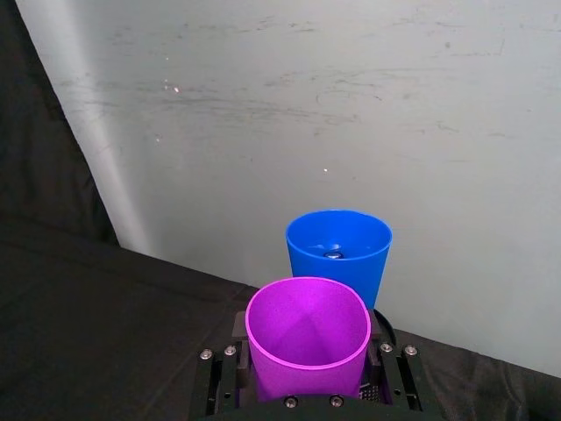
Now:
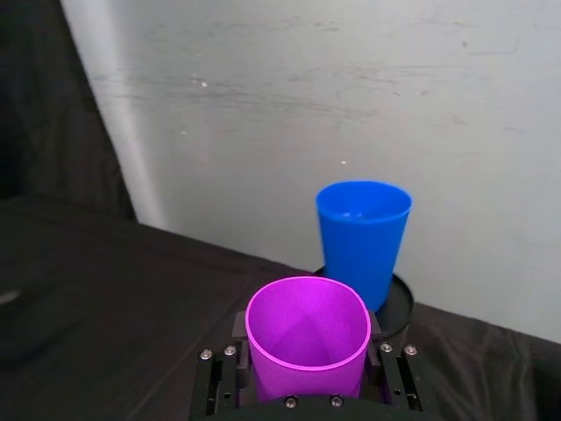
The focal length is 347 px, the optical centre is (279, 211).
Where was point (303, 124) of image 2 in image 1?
[282, 131]
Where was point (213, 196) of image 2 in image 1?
[192, 205]
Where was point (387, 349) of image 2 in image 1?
on the gripper
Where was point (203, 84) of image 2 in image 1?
[176, 90]
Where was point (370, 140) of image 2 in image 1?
[352, 147]
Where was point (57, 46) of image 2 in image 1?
[14, 51]
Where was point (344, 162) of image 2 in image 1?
[326, 170]
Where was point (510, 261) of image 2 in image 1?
[499, 269]
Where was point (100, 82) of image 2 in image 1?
[67, 88]
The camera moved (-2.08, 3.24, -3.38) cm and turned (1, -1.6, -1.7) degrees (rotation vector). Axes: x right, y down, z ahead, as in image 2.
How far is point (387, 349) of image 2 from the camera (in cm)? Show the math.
In image 1: it moves with the camera, so can't triangulate
Depth by eye ≈ 13.7 cm
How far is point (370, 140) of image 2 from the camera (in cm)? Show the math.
In image 1: (352, 147)
Lens distortion: small
With the camera's turn undone = (352, 147) rotated by (-1, 1.6, 1.7) degrees = (364, 155)
Disparity in y = 155 - 140 = 15 px
Pixels from centre = 155 - 211 = -56 px
Depth = (focal length × move down - pixels from centre × move ahead) / disparity = (347 × 3.24 - (-56) × (-3.38)) / 15 = (1124.28 - 189.28) / 15 = 935 / 15 = 62.3 cm
